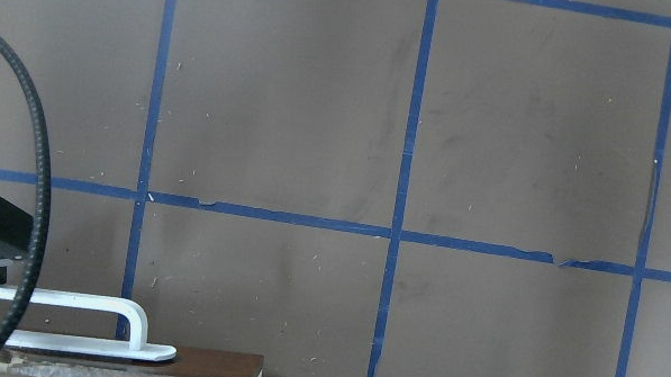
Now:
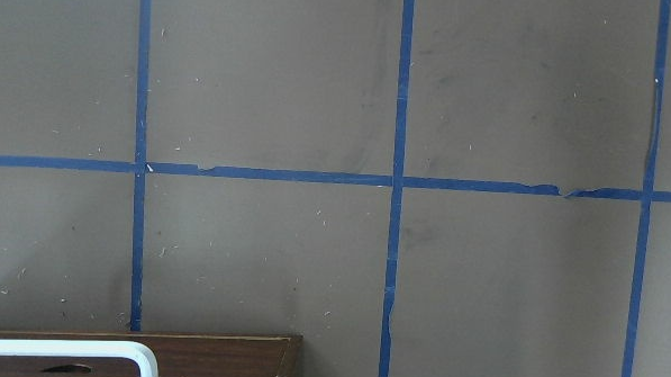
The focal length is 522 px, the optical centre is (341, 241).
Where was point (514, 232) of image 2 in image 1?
[506, 295]
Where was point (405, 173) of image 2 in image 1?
[403, 227]
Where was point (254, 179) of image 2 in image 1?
[254, 218]
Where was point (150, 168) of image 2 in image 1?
[151, 197]
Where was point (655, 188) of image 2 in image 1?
[647, 265]
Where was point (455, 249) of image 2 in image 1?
[447, 306]
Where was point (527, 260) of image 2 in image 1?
[517, 324]
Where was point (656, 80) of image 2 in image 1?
[656, 161]
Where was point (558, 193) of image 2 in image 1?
[552, 261]
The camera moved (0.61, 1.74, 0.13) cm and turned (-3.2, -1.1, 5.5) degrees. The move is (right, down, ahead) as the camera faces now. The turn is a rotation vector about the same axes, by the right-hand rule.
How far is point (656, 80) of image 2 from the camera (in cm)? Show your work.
Match in image 1: (656, 161)
Lens distortion: small
Without the rotation = (656, 161) rotated by (3.2, 1.1, -5.5) degrees = (663, 99)
Disparity in y = 99 - 80 = 19 px
Pixels from centre = 99 - 241 = -142 px
Depth = (focal length * move down - pixels from centre * move ahead) / disparity = (522 * 1.74 - (-142) * 0.13) / 19 = (908.28 - (-18.46)) / 19 = 926.74 / 19 = 48.8 cm
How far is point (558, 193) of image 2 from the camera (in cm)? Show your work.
Match in image 1: (552, 261)
Lens distortion: small
Without the rotation = (552, 261) rotated by (3.2, 1.1, -5.5) degrees = (563, 211)
Disparity in y = 211 - 193 = 18 px
Pixels from centre = 211 - 241 = -30 px
Depth = (focal length * move down - pixels from centre * move ahead) / disparity = (522 * 1.74 - (-30) * 0.13) / 18 = (908.28 - (-3.9)) / 18 = 912.18 / 18 = 50.7 cm
